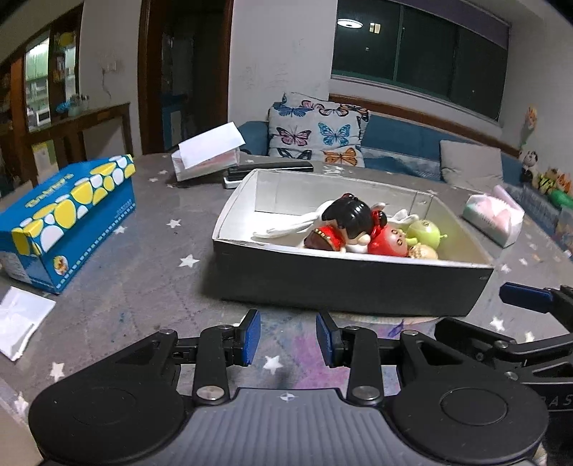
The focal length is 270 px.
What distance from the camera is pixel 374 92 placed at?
80.70 inches

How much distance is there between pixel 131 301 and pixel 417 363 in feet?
0.881

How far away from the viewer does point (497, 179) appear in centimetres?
157.5

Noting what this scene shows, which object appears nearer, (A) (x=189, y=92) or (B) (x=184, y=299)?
(B) (x=184, y=299)

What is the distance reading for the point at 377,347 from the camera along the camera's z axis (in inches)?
3.40

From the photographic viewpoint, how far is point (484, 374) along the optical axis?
0.056 metres

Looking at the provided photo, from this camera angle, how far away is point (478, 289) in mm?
230

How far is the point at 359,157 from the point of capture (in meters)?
1.579

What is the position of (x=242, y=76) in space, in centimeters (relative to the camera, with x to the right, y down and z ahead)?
(-35.8, -136.2, 172.2)

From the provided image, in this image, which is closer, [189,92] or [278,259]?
[278,259]

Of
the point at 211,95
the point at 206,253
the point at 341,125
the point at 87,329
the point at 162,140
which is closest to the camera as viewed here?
the point at 87,329

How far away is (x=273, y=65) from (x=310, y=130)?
706 millimetres

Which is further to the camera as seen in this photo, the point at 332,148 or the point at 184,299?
the point at 332,148

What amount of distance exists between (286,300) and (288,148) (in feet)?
4.901

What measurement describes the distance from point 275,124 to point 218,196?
1.374 meters

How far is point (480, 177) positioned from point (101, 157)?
345.4 centimetres

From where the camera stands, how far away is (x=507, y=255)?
0.375 meters

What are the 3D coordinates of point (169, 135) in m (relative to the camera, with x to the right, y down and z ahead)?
(-1.474, -1.438, 2.841)

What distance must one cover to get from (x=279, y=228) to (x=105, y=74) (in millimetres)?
2704

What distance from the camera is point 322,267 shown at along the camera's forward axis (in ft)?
0.719

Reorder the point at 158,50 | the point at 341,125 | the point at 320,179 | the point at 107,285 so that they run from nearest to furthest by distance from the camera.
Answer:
1. the point at 107,285
2. the point at 320,179
3. the point at 341,125
4. the point at 158,50

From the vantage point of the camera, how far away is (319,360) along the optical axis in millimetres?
212

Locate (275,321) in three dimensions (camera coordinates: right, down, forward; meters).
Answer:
(-0.013, 0.065, 0.244)
